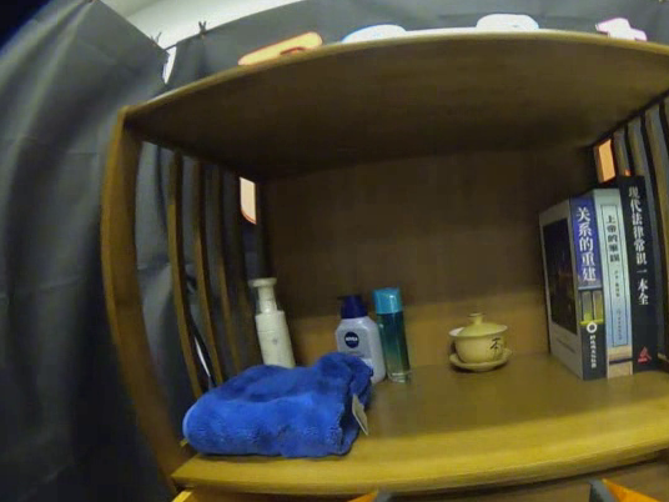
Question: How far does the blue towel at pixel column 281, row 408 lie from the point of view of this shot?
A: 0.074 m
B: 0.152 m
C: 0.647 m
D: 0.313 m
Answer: D

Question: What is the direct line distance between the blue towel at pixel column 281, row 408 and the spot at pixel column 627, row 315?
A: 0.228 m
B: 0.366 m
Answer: B

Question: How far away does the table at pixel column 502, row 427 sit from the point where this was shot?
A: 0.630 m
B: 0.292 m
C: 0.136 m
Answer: B

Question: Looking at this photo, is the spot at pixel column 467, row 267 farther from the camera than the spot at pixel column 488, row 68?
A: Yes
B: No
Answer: A

